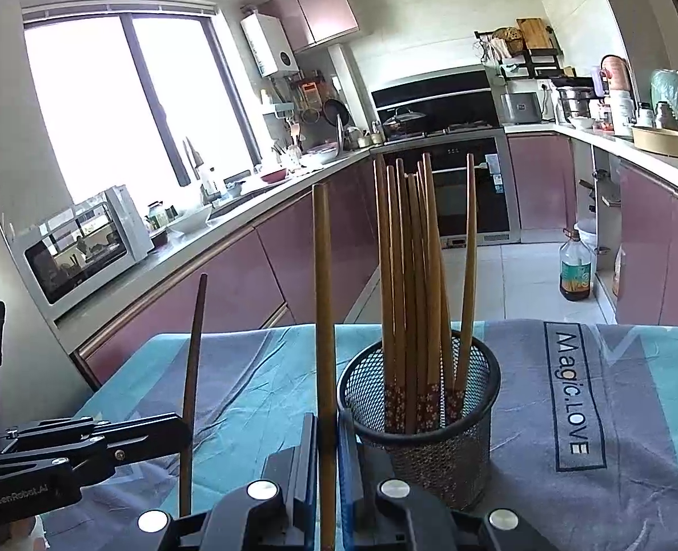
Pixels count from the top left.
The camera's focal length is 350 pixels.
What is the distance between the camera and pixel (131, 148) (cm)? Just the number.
143.4
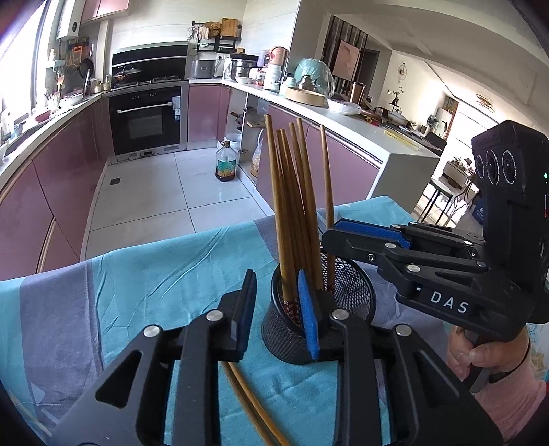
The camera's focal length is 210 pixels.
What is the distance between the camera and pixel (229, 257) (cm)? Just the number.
27.6
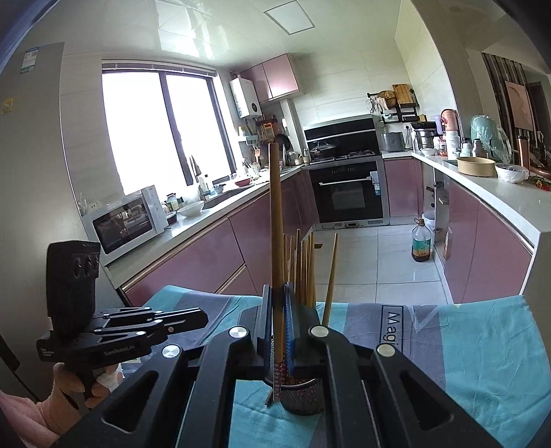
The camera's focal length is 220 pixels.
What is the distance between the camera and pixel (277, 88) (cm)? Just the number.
228.6
